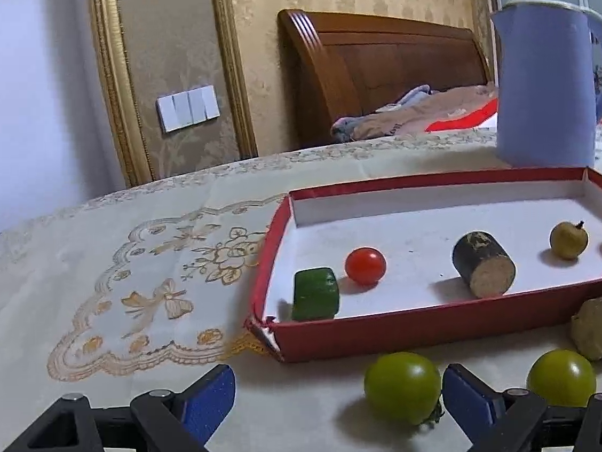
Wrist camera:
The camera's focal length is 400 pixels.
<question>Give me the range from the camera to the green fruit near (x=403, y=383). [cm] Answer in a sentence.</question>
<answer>Measured from the camera, the green fruit near (x=403, y=383) is 16.6 centimetres away.</answer>
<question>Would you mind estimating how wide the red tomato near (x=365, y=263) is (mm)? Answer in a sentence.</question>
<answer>The physical width of the red tomato near (x=365, y=263) comes out to 27 millimetres.</answer>
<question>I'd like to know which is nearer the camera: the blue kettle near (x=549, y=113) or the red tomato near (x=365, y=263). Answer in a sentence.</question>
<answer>From the camera's viewpoint, the closer of the blue kettle near (x=549, y=113) and the red tomato near (x=365, y=263) is the red tomato.</answer>
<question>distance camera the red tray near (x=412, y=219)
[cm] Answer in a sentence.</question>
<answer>The distance from the camera to the red tray near (x=412, y=219) is 36.1 centimetres.</answer>
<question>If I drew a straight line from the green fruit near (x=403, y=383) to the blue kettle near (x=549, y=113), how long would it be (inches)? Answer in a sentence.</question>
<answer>The green fruit near (x=403, y=383) and the blue kettle near (x=549, y=113) sit about 17.4 inches from each other.</answer>
